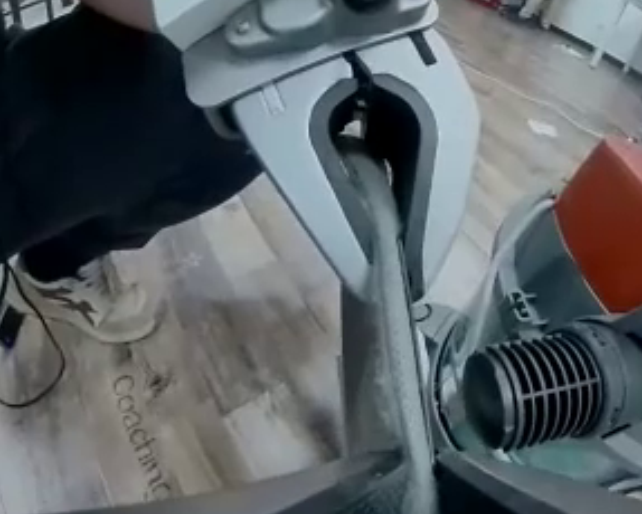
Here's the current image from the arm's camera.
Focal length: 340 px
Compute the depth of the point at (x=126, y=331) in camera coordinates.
Approximately 55.2 centimetres
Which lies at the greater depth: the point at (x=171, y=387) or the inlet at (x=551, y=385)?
The point at (x=171, y=387)
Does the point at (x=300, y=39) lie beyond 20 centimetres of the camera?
No
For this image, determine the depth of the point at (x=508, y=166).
Approximately 90.9 centimetres
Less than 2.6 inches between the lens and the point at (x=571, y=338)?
No
